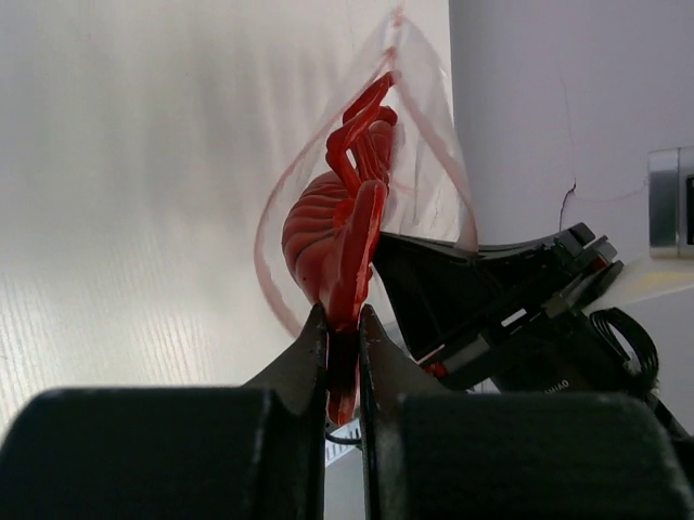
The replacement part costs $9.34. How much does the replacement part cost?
$9.34
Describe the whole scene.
A black gripper is closed around a shiny red object with a ridged body, with a thin see-through sheet with pinkish edges around it. Behind it is a pale surface with faint streaks, and a black device with a cable sits to the right. A silver item is partly visible at the right edge.
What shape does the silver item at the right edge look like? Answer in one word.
Rectangular
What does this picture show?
It shows a black gripper holding a glossy red ridged object over a pale surface, with black equipment beside it.
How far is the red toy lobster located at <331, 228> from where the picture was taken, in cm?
15.6 centimeters
